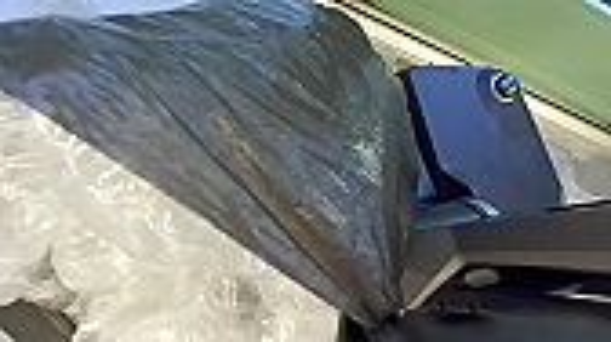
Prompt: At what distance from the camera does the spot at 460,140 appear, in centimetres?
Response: 54.0 cm

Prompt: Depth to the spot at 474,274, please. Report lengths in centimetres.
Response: 23.7 cm

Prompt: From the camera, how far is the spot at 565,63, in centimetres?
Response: 95.5 cm

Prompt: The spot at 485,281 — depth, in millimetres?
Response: 236 mm

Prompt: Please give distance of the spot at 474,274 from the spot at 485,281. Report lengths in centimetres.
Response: 0.9 cm

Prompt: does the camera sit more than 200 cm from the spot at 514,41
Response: no

